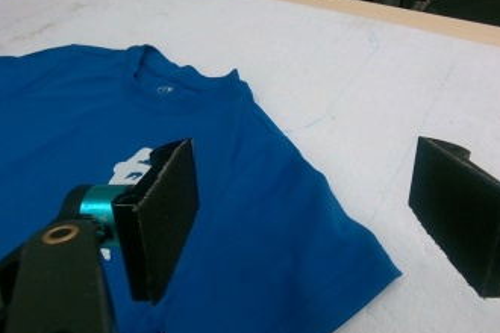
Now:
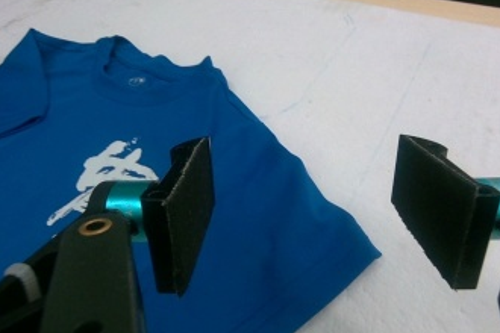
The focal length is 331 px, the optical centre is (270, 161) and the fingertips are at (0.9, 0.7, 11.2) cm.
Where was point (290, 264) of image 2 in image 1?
[311, 278]
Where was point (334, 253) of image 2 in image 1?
[355, 270]
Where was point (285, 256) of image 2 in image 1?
[307, 270]
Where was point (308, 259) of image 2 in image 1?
[329, 275]
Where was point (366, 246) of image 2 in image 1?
[387, 265]
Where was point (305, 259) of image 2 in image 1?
[326, 274]
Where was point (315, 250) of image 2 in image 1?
[337, 266]
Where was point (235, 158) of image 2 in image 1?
[259, 170]
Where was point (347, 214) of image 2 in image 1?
[369, 231]
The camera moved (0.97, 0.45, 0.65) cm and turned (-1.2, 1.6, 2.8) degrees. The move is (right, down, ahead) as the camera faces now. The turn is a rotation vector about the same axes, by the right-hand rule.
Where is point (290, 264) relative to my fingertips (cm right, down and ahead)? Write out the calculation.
Same point in image 1: (311, 278)
Lens distortion: small
With the camera's turn undone = (311, 278) rotated by (1.2, -1.6, -2.8) degrees = (307, 268)
Shift in x = 307 − 290 = 17 px
Pixels from centre = 307 − 270 = 37 px
Depth = (focal length × move right − pixels from centre × move ahead) ÷ shift = (331 × 0.97 − 37 × 0.65) ÷ 17 = (321.07 − 24.05) ÷ 17 = 297.02 ÷ 17 = 17.5 cm
Right of the camera = (x − centre x) × depth ÷ focal length = (290 − 270) × 17.5 ÷ 331 = 1.1 cm
Down from the camera = (y − centre y) × depth ÷ focal length = (264 − 161) × 17.5 ÷ 331 = 5.4 cm
From the fingertips = (right, down, depth) − fingertips = (1.1, 5.4, 17.5) − (0.9, 0.7, 11.2) = (0.2, 4.7, 6.3) cm
Between the fingers? no
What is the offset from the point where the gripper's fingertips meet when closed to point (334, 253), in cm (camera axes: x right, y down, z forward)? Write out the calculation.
Same point in image 1: (355, 270)
Lens distortion: small
With the camera's turn undone = (355, 270) rotated by (1.2, -1.6, -2.8) degrees = (350, 258)
Shift in x = 350 − 334 = 16 px
Pixels from centre = 350 − 270 = 80 px
Depth = (focal length × move right − pixels from centre × move ahead) ÷ shift = (331 × 0.97 − 80 × 0.65) ÷ 16 = (321.07 − 52) ÷ 16 = 269.07 ÷ 16 = 16.8 cm
Right of the camera = (x − centre x) × depth ÷ focal length = (334 − 270) × 16.8 ÷ 331 = 3.2 cm
Down from the camera = (y − centre y) × depth ÷ focal length = (253 − 161) × 16.8 ÷ 331 = 4.7 cm
From the fingertips = (right, down, depth) − fingertips = (3.2, 4.7, 16.8) − (0.9, 0.7, 11.2) = (2.3, 4.0, 5.6) cm
Between the fingers? no
